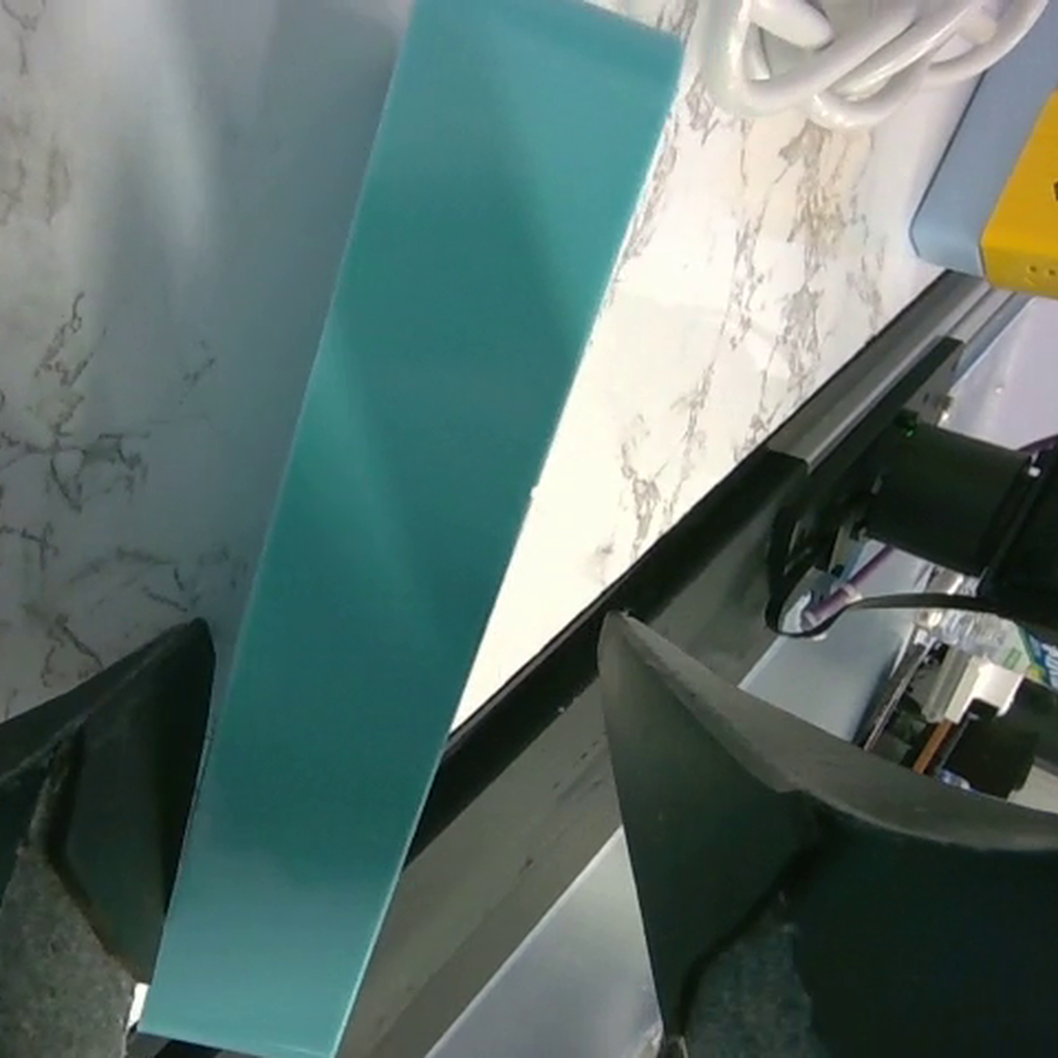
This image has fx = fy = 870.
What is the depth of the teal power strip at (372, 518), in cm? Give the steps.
Real size ≈ 3.1 cm
Endpoints: (280, 490), (510, 560)
Size in pixels = √((510 − 280)² + (560 − 490)²) = 240 px
Distance = focal length × real size ÷ size in pixels = 870 × 3.1 ÷ 240 = 11.2 cm
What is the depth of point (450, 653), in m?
0.118
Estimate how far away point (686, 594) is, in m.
0.325
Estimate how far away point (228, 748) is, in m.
0.119
